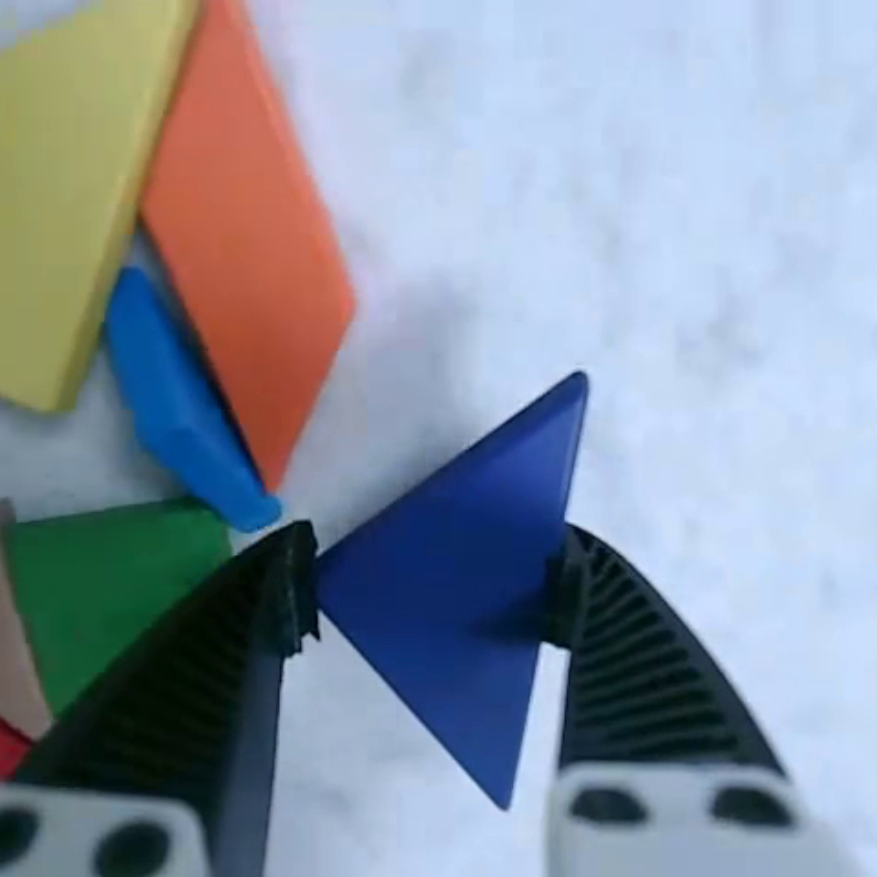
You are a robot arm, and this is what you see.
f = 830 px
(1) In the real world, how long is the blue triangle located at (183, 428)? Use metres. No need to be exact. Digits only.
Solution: 0.04
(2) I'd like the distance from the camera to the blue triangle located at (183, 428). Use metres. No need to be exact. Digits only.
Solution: 0.12
